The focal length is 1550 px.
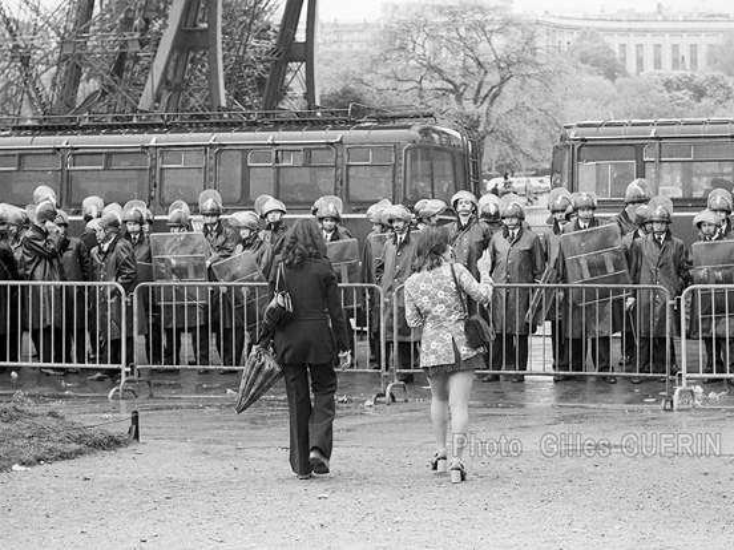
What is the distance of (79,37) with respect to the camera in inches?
1781

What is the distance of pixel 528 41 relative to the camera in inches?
2545

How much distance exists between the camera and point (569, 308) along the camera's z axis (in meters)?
16.4

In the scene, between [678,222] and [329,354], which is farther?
[678,222]

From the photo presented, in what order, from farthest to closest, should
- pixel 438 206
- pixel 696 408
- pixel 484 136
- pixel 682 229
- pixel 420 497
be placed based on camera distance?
pixel 484 136, pixel 682 229, pixel 438 206, pixel 696 408, pixel 420 497

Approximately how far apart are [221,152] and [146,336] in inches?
379

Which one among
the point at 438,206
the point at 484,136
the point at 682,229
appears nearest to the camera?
the point at 438,206

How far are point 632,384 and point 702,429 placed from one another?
11.8ft

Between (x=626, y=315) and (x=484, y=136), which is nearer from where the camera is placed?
(x=626, y=315)

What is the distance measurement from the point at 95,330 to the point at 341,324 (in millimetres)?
7257

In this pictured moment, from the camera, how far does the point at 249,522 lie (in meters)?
9.20

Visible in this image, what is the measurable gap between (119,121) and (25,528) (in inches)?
842

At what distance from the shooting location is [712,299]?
15558 mm

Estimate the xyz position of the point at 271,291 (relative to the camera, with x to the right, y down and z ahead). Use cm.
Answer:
(-68, 12, 1118)

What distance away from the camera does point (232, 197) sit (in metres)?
26.3

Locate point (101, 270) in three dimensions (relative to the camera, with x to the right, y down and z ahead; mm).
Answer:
(-3052, -54, 17900)

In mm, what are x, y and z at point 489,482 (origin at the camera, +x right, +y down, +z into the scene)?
(831, 1405, 10486)

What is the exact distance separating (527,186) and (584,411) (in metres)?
53.4

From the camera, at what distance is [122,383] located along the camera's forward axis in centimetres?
1580

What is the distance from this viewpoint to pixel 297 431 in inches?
427

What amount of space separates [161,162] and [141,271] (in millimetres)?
9104

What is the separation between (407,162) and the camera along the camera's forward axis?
25386 mm
